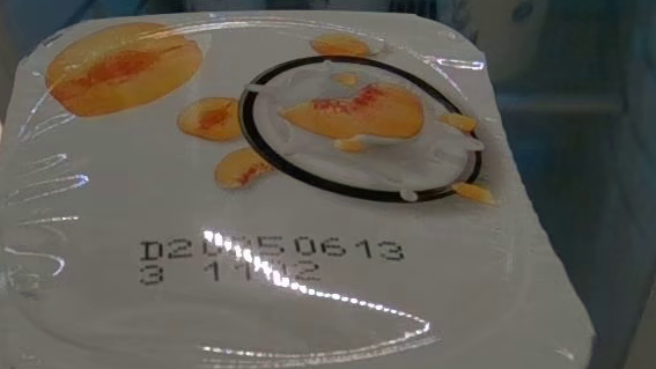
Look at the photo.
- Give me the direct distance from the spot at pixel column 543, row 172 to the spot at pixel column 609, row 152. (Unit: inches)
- The distance is about 5in.
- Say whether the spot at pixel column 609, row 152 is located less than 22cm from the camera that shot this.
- No.
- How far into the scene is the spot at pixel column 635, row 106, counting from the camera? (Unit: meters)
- It's 0.42m away.
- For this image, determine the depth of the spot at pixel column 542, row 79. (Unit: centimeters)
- The spot at pixel column 542, row 79 sits about 48cm away.
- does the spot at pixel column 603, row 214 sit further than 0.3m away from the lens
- Yes.
